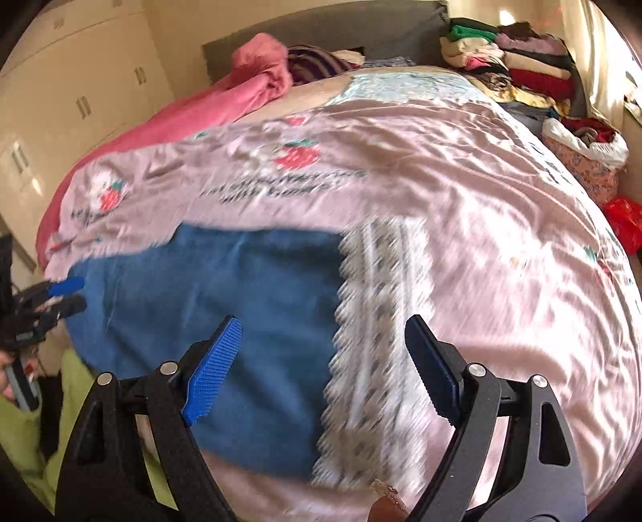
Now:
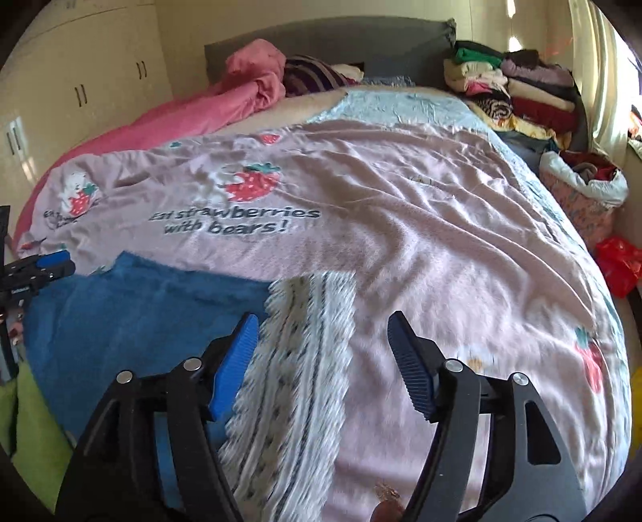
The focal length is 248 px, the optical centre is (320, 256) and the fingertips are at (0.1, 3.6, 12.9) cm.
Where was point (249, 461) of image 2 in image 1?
[359, 389]
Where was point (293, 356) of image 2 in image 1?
[388, 287]
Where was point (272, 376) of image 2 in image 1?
[369, 308]
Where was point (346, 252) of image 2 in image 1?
[397, 196]
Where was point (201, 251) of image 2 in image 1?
[267, 211]
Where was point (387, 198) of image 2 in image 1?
[420, 156]
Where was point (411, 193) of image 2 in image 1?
[436, 153]
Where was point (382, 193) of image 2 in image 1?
[415, 153]
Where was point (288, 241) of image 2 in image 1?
[346, 194]
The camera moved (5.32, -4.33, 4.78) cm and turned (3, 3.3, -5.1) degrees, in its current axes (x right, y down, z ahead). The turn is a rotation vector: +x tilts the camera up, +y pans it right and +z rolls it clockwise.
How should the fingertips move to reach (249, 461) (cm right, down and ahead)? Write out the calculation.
Same point in image 1: (359, 389)
Lens distortion: too large to triangulate
Depth ≈ 10.5 cm
Right of the camera ≈ -4.3 cm
Down from the camera ≈ 12.2 cm
From the fingertips = (right, down, depth) - fingertips = (-4.3, 12.2, 10.5) - (0.1, 3.6, 12.9) = (-4.4, 8.6, -2.4) cm
Is that point where the fingertips would close? no
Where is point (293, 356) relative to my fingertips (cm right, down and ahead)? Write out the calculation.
Same point in image 1: (388, 287)
Lens distortion: small
Without the rotation = (388, 287) rotated by (-3, -3.3, 5.1) degrees = (370, 305)
Parallax in x = 370 - 293 = 77 px
Pixels from centre = 370 - 320 = 50 px
Depth = (focal length × move right - pixels from centre × move ahead) / parallax = (248 × 5.32 - 50 × 4.78) / 77 = (1319.36 - 239) / 77 = 1080.36 / 77 = 14.0 cm
Right of the camera ≈ -1.6 cm
Down from the camera ≈ 6.0 cm
From the fingertips = (right, down, depth) - fingertips = (-1.6, 6.0, 14.0) - (0.1, 3.6, 12.9) = (-1.7, 2.4, 1.1) cm
Is that point where the fingertips would close? no
